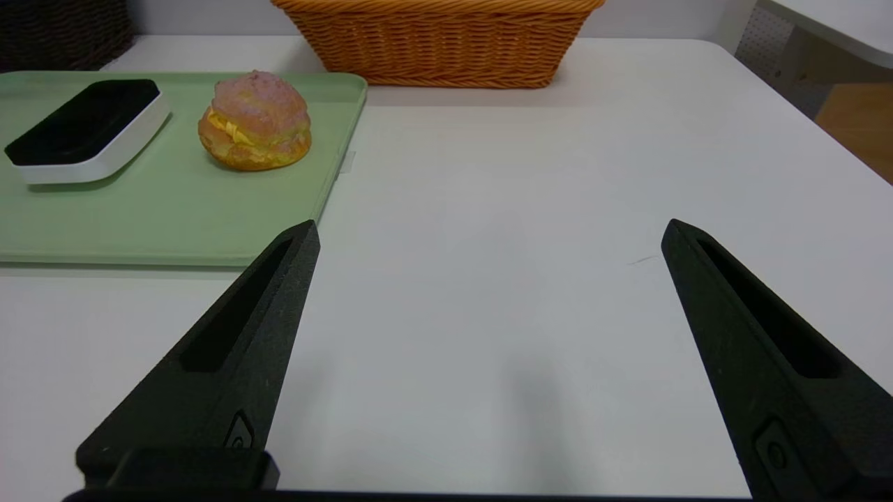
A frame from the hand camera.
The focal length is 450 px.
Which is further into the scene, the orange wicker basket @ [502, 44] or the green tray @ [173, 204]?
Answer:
The orange wicker basket
